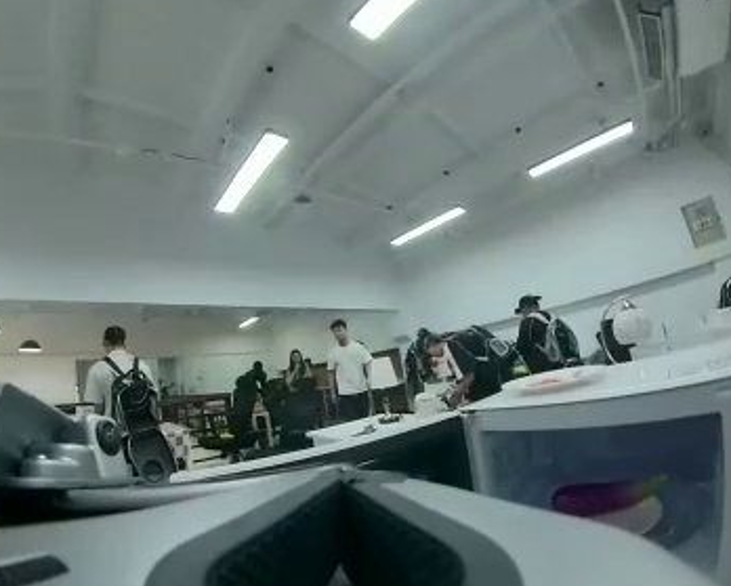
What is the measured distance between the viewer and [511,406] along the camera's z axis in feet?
1.185

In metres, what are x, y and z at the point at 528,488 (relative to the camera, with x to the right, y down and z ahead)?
(0.294, 0.342, 0.476)

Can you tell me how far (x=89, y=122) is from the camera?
90.93 inches

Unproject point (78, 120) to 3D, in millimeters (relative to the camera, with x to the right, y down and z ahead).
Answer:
(-2804, -1768, 2240)

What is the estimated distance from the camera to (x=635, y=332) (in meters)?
0.880

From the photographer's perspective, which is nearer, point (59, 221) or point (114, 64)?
point (114, 64)

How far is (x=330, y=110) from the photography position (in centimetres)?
294.2

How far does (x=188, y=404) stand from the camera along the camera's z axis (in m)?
3.876

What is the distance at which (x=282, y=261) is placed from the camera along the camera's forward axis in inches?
177.72

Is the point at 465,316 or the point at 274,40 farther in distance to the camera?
the point at 465,316

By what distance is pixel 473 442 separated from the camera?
39.2cm

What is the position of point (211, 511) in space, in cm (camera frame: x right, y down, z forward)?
(-3.7, 5.3, 6.2)

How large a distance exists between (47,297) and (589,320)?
266.83 inches

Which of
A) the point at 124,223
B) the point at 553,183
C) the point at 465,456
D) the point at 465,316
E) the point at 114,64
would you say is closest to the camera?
the point at 465,456

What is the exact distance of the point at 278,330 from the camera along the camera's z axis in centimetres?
499.9

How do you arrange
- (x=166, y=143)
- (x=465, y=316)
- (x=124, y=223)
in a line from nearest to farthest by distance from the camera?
(x=166, y=143) < (x=124, y=223) < (x=465, y=316)

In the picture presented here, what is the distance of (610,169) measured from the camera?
350.8 centimetres

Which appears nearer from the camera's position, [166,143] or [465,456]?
[465,456]

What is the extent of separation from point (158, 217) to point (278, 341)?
8.470 ft

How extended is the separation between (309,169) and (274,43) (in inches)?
59.76

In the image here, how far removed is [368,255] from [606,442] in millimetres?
4988

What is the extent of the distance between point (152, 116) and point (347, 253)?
3388mm

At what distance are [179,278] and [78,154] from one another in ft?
6.313
